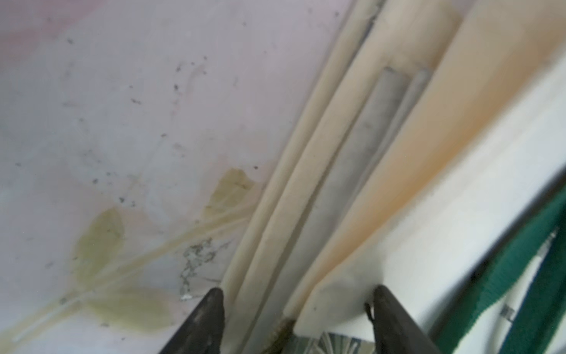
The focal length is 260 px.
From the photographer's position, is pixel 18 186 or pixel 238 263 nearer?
pixel 18 186

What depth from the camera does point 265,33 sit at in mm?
91

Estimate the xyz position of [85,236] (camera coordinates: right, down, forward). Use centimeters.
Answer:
(-6.4, 1.8, 9.1)

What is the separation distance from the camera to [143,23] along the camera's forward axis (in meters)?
0.080

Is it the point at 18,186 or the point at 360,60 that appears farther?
the point at 360,60

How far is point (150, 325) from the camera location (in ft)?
0.350

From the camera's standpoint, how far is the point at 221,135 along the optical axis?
96 mm

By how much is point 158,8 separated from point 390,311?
11.4 centimetres

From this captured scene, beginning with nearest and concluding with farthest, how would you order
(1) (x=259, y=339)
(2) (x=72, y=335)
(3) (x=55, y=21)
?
(3) (x=55, y=21) → (2) (x=72, y=335) → (1) (x=259, y=339)

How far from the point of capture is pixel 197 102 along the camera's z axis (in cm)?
9.0

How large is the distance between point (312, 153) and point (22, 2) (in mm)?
96

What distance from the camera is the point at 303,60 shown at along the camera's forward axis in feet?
0.320

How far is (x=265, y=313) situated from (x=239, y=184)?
0.188 ft

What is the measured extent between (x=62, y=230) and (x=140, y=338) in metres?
0.048

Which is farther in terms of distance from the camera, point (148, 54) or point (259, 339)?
point (259, 339)

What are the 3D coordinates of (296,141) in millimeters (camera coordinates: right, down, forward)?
(6, -14, 106)

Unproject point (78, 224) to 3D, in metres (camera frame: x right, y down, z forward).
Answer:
(-0.065, 0.014, 0.089)

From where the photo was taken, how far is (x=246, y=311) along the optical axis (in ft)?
0.388

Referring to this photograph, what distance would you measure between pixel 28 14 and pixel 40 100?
0.84 inches

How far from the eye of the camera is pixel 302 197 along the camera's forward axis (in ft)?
0.369

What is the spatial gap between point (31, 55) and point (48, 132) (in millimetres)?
20

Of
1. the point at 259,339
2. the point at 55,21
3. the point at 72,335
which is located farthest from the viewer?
the point at 259,339

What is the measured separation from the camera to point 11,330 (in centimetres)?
9.2
